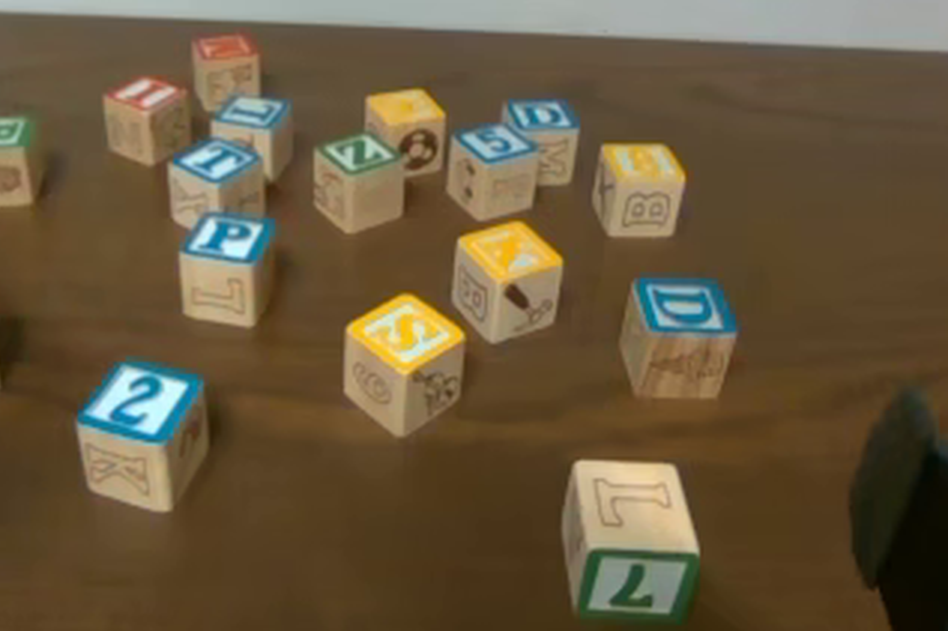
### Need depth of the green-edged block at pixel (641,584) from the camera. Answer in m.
approximately 0.26 m

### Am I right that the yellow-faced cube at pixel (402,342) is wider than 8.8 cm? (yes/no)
no

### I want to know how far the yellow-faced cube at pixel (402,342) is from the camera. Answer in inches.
approximately 12 in

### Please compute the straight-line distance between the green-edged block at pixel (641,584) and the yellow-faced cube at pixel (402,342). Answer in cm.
approximately 10 cm

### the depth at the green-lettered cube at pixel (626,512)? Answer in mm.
approximately 256 mm

